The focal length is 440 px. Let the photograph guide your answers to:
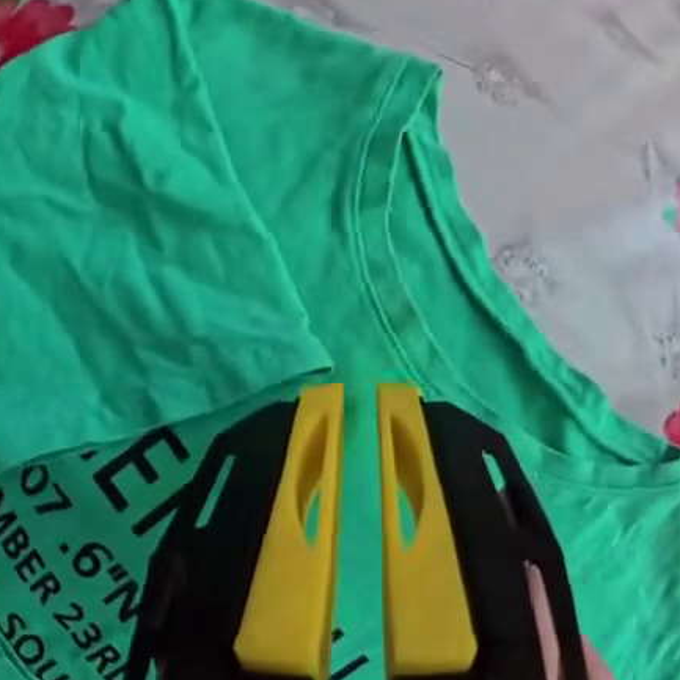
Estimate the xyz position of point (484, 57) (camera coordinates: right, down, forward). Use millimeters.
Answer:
(83, -167, 225)

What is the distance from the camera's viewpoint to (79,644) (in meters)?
0.151

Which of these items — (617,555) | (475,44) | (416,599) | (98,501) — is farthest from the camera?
(475,44)

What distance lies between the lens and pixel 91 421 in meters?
0.166

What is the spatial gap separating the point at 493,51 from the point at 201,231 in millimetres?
200

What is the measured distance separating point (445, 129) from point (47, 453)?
24.3cm

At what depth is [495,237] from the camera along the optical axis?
0.208 meters

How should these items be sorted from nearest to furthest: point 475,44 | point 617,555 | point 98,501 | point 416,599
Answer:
1. point 416,599
2. point 98,501
3. point 617,555
4. point 475,44

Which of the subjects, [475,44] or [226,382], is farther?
[475,44]

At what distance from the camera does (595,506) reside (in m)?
0.192

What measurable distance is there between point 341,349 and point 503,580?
132 mm

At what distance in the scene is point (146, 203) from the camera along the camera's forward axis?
0.597ft

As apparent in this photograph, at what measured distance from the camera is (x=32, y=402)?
0.533ft

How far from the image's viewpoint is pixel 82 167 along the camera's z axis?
0.179 meters

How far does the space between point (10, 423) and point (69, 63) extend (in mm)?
181

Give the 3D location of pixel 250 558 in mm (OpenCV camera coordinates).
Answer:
(-16, 38, 70)

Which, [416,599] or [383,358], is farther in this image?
[383,358]

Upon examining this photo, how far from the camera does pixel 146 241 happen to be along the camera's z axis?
7.09 inches

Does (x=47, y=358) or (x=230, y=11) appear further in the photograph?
(x=230, y=11)

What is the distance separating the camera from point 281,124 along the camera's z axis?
7.86 inches

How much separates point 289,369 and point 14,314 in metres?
0.126

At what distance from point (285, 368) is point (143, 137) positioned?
128mm

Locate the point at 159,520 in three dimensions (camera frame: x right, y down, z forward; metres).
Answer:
(-0.076, 0.073, 0.164)
